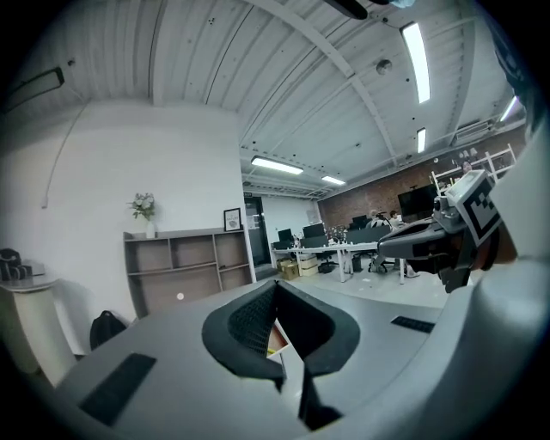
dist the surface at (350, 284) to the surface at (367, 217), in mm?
Approx. 3125 mm.
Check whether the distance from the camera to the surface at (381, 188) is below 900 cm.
Yes.
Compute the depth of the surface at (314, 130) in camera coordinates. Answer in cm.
Approx. 209.8 cm.
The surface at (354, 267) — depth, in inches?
Approx. 111.0 in.
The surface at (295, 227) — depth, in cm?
Approx. 502.6 cm.
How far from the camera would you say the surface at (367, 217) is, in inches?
Approx. 165.9 in.
